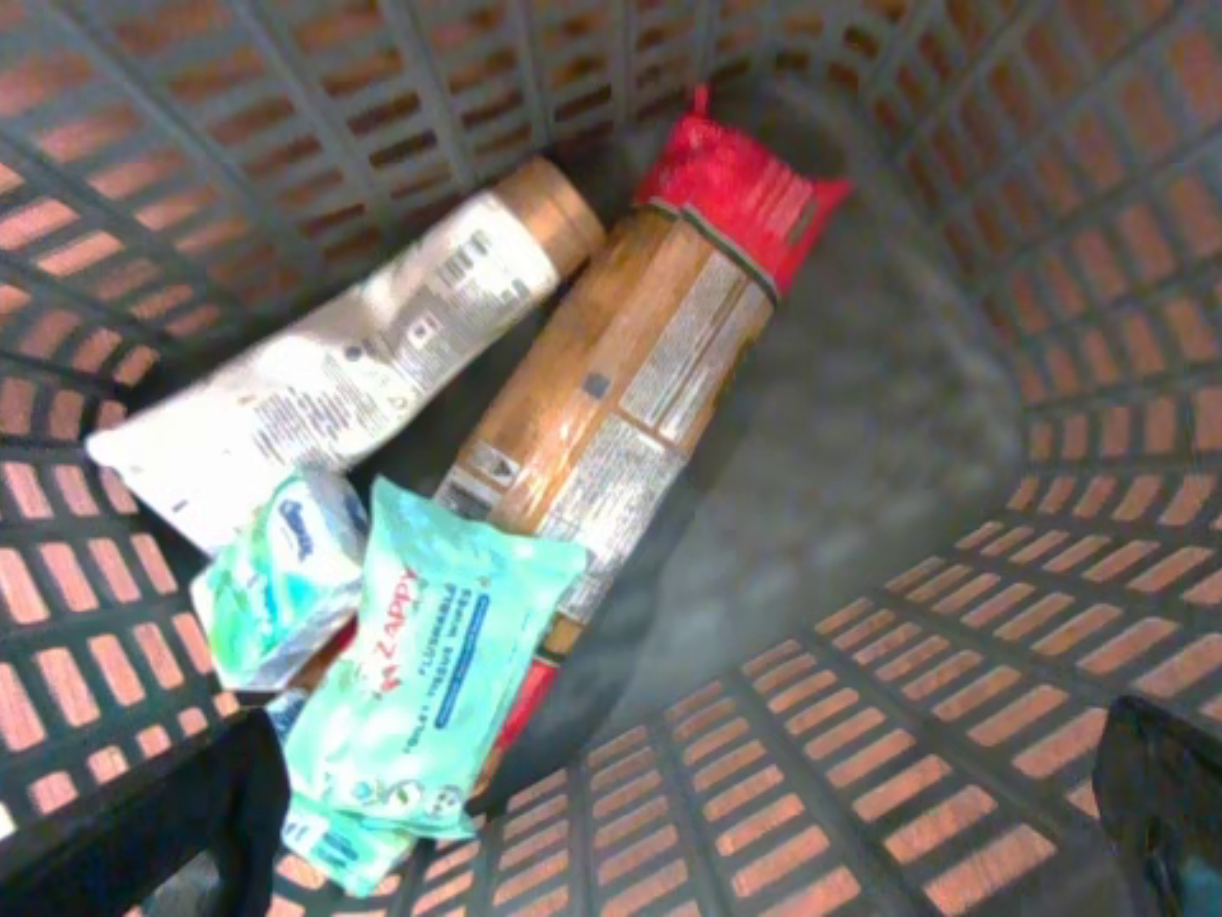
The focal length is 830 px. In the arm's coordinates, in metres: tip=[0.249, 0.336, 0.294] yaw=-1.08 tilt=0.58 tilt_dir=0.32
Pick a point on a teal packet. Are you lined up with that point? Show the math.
Teal packet: at (408, 704)
Going straight down, the gripper lands at: (625, 607)
Gap right in the image ≈ -0.077 m
Gap up in the image ≈ -0.030 m
Image right, in the arm's axes = (cos(yaw), sin(yaw)) = (cos(-1.08), sin(-1.08)) = (0.471, -0.882)
Image up, in the arm's axes = (-sin(yaw), cos(yaw)) = (0.882, 0.471)
Move = gap right × image right + gap up × image up = -0.077 × (0.471, -0.882) + (-0.030) × (0.882, 0.471) = (-0.063, 0.054) m
New position = tip + move = (0.249, 0.336) + (-0.063, 0.054) = (0.186, 0.390) m
Distance to move = √((-0.063)² + 0.054²) = 0.083 m
Lined up (within 0.02 m)? 0.083 ≥ 0.02, so no
